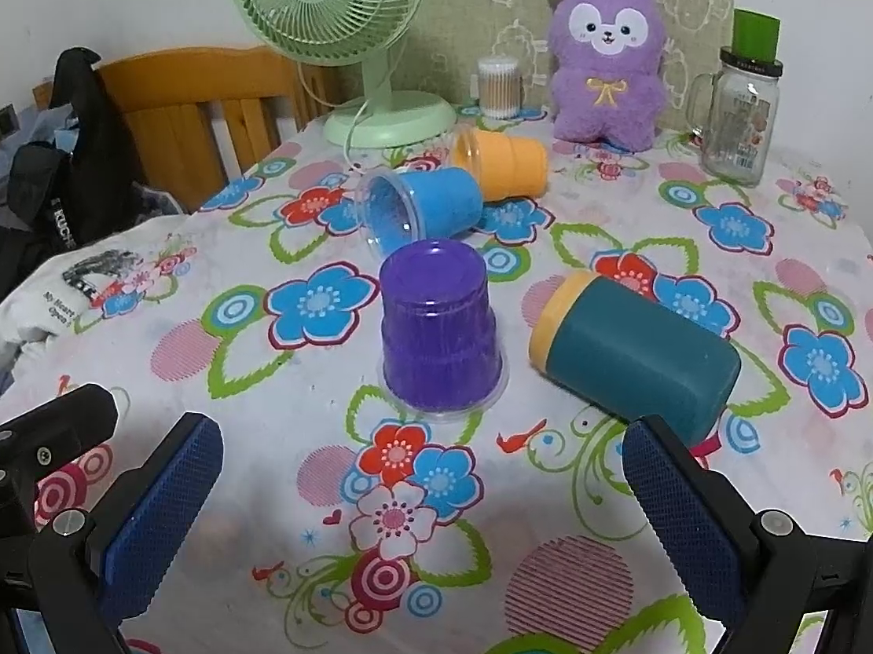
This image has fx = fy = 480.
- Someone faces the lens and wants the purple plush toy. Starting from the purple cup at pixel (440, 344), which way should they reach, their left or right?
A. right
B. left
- B
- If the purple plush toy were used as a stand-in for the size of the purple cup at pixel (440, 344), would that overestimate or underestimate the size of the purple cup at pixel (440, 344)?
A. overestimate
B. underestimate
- A
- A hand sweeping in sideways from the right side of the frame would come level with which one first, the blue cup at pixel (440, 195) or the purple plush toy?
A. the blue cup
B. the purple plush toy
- B
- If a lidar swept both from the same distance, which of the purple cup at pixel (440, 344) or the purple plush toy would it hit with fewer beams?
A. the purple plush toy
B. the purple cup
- B
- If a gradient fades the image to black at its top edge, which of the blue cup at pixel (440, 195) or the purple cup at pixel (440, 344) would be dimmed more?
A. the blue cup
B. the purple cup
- A
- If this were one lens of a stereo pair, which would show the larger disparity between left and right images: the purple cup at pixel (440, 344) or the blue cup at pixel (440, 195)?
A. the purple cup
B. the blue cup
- A
